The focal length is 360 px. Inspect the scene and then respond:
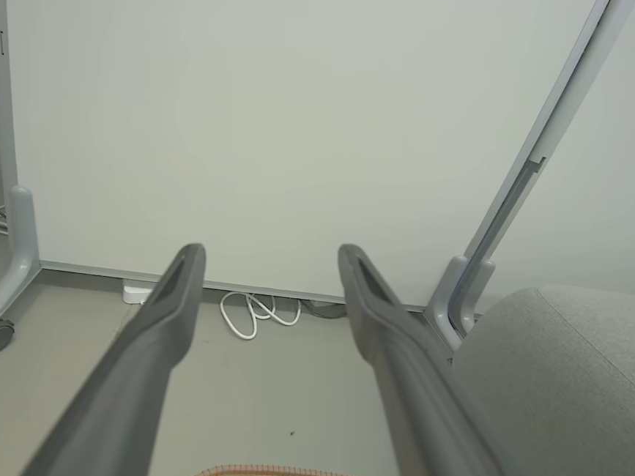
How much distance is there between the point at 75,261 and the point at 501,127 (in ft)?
3.018

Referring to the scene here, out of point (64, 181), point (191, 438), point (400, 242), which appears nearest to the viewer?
point (191, 438)

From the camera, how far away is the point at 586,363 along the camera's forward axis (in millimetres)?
490

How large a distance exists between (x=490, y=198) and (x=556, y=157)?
6.10 inches

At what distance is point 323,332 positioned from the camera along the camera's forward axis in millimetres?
874

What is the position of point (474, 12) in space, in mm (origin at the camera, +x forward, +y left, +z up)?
(612, -266, 383)

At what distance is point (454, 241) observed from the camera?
860mm

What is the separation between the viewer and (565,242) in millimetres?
917

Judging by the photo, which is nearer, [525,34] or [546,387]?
[546,387]

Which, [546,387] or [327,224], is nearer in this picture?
[546,387]

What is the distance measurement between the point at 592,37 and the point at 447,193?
1.249ft

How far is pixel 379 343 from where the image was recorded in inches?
2.94

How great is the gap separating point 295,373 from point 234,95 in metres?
0.555

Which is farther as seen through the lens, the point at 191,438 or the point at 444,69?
the point at 444,69

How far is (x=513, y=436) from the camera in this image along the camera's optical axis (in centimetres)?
54.4

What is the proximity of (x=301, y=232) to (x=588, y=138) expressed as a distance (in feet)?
2.068

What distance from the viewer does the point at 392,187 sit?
0.759 metres

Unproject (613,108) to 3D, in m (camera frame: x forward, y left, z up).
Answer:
(0.746, -0.596, 0.263)

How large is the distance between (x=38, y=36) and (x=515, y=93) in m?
0.841

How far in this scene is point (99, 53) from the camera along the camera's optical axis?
1.759 ft

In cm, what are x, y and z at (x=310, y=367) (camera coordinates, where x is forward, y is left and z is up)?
(76.6, 1.5, -27.6)

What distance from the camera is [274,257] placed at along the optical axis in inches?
31.25

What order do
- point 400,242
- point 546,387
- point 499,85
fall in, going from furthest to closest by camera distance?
1. point 400,242
2. point 499,85
3. point 546,387
